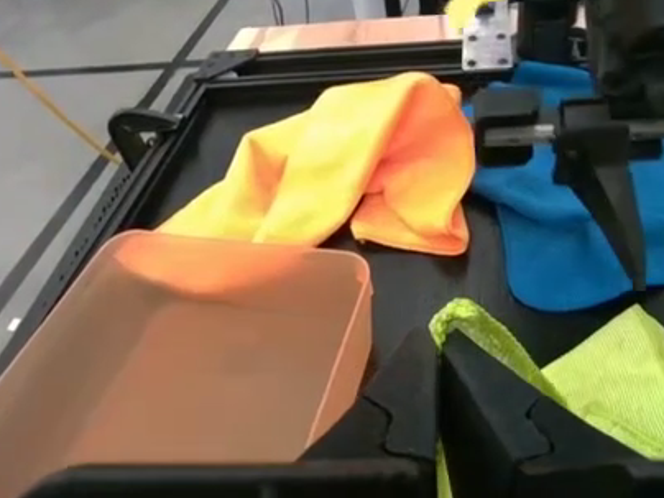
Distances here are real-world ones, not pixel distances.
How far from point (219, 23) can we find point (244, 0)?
0.29m

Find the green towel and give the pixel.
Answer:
[456, 316]

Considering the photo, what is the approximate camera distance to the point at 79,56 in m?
3.06

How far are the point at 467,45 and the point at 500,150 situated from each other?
0.31 m

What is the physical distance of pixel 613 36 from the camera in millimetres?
237

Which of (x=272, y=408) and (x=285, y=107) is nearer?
(x=272, y=408)

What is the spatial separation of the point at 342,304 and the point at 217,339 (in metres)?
0.09

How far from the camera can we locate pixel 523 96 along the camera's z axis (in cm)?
25.0

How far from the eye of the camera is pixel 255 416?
330 mm

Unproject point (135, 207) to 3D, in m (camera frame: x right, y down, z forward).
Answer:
(-0.171, -0.036, 0.488)

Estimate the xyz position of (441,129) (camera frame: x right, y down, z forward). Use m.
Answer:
(0.084, -0.091, 0.402)

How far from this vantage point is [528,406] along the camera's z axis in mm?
68

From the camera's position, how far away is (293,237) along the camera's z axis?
1.371 feet

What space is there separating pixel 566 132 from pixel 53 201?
7.439 ft

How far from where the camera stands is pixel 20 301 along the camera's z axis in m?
1.81

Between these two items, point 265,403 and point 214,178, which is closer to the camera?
point 265,403

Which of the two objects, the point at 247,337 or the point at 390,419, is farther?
the point at 247,337

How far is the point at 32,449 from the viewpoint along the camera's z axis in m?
0.32
